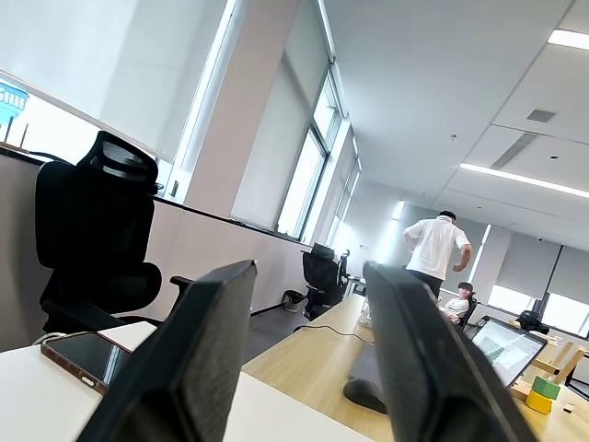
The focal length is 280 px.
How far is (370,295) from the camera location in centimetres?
9.0

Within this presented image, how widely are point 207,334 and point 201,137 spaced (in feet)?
5.737

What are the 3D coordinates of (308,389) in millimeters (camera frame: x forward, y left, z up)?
(535, -15, -285)

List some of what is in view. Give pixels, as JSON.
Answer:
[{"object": "phone", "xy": [78, 354]}, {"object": "black office chair", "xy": [97, 239]}]

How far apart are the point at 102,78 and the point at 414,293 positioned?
161.8cm

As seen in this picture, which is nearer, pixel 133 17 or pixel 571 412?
pixel 571 412

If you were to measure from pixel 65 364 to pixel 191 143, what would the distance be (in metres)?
1.487

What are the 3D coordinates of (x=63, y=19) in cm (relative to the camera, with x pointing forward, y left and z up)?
(103.0, 90.0, 83.9)

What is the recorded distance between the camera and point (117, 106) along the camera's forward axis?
1.294 meters

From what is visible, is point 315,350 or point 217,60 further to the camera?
point 217,60

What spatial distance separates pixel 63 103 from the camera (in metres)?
1.096

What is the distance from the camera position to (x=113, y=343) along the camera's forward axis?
1.453ft

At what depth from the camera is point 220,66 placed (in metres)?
1.628

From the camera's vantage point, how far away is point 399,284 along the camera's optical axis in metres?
0.074

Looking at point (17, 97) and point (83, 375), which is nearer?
point (83, 375)

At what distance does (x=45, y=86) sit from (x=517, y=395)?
6.501 ft

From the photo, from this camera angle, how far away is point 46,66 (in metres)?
1.030

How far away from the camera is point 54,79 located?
1064 mm
